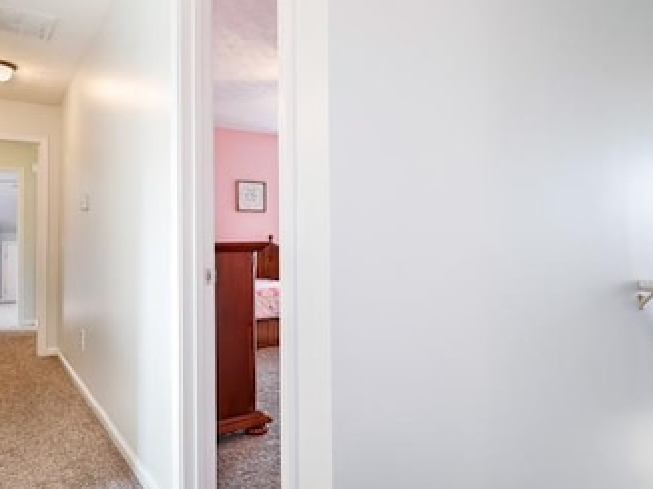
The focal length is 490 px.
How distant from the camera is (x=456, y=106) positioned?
117 cm

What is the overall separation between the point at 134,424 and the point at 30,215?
415 centimetres

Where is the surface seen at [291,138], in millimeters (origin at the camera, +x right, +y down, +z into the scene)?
(-70, -237, 1082)

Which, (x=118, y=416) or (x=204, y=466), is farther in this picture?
(x=118, y=416)

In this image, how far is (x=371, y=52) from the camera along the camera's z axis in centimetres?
103

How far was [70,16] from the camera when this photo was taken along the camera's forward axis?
302cm

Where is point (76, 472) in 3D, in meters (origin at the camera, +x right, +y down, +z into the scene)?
(-1.14, 1.05, 2.43)

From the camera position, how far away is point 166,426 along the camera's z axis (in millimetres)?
1982

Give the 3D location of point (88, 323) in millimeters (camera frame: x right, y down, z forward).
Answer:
(-1531, 503, 3385)

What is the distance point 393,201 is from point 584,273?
788 mm

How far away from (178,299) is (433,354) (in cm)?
102

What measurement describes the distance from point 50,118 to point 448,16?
4.74 meters

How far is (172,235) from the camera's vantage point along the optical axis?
1.86 metres

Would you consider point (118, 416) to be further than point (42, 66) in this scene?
No

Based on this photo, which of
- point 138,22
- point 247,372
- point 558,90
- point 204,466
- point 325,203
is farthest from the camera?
point 247,372

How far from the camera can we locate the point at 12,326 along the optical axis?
6.56m

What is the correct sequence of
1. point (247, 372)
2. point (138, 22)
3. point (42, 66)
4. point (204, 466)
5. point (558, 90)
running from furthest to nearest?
point (42, 66), point (247, 372), point (138, 22), point (204, 466), point (558, 90)

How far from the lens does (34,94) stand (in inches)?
177

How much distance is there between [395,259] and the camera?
108 cm

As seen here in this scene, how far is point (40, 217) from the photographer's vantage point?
477 cm

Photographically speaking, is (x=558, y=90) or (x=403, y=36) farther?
(x=558, y=90)

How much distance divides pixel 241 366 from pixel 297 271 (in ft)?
6.16

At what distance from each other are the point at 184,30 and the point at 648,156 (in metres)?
1.75
